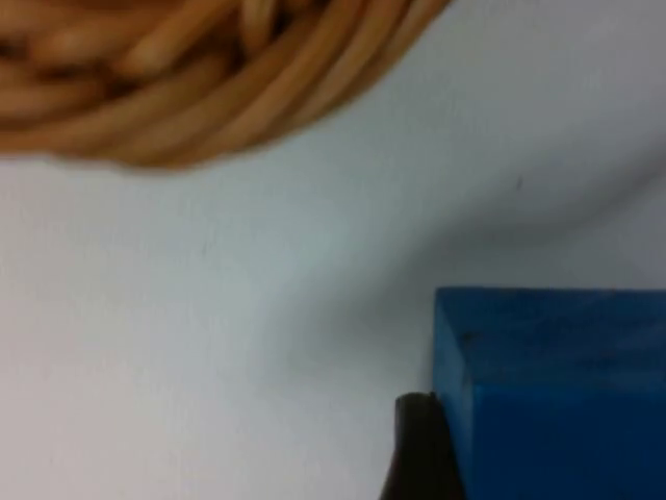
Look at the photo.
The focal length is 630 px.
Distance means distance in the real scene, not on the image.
the point at (597,189) ↔ the point at (125,365) distance = 10.4 cm
the point at (374,192) ↔ the point at (333,288) distance = 2.2 cm
depth reading for the point at (125,365) = 14.0 cm
3D dist the point at (502,160) to the point at (318,198) = 3.7 cm
estimated depth of the point at (318,198) = 12.8 cm
the point at (502,160) observed depth = 12.3 cm
the point at (660,275) z-depth = 12.6 cm
